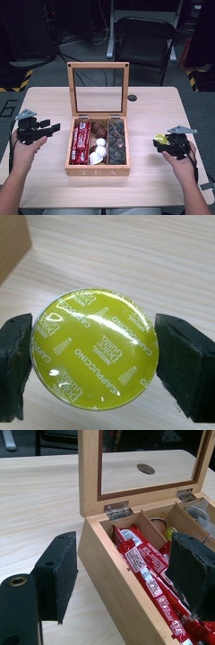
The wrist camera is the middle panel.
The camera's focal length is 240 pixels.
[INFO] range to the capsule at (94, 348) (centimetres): 8.1
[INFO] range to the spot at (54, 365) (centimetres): 8.1
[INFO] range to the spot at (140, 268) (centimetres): 24.4
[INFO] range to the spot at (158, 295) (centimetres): 22.7
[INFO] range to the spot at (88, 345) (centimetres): 8.2
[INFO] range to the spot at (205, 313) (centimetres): 22.0
